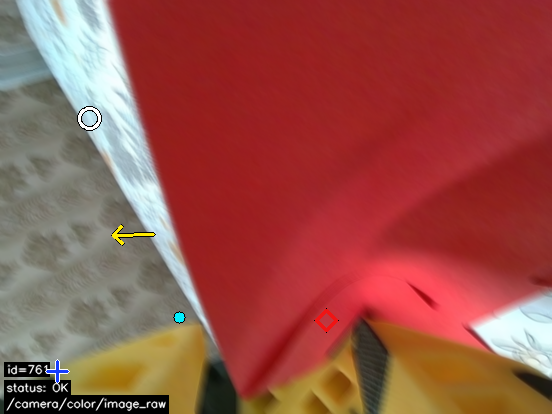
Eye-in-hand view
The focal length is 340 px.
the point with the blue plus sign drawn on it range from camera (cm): 6.4
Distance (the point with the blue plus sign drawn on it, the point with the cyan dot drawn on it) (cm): 66.4
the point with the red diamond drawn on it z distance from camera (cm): 11.1
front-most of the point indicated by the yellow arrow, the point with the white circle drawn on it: point with the white circle drawn on it
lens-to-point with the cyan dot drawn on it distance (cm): 67.9
